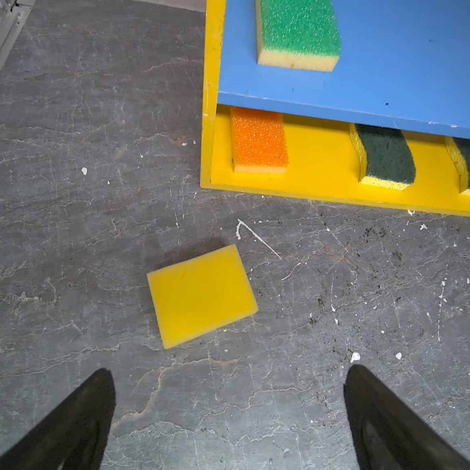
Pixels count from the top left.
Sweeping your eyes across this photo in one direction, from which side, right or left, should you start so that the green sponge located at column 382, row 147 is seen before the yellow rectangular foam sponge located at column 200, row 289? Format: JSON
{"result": "right"}
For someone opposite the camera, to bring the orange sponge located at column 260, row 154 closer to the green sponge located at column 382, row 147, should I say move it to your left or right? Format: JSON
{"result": "left"}
